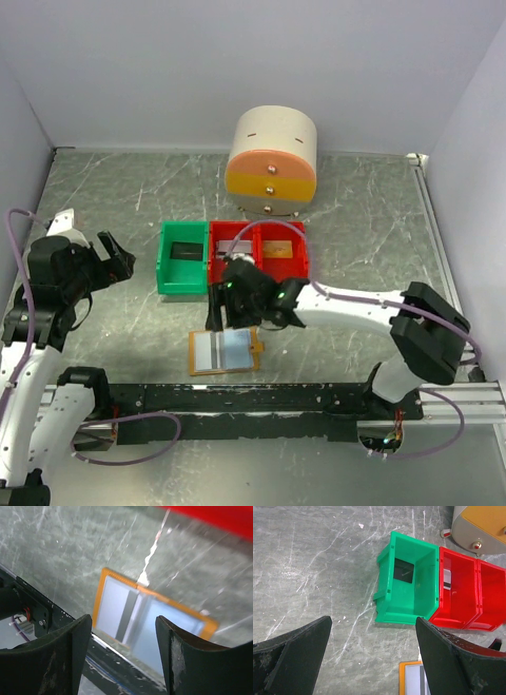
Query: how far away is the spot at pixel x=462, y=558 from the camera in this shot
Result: 37.5 cm
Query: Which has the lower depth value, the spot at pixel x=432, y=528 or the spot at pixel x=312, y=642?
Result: the spot at pixel x=312, y=642
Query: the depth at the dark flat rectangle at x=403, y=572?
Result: 39.0 cm
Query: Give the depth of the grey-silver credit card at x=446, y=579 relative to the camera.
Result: 44.0 cm
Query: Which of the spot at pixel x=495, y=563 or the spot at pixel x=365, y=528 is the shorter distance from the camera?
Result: the spot at pixel x=365, y=528
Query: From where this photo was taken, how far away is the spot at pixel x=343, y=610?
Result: 32.9 cm
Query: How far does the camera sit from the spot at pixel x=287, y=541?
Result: 30.7 cm
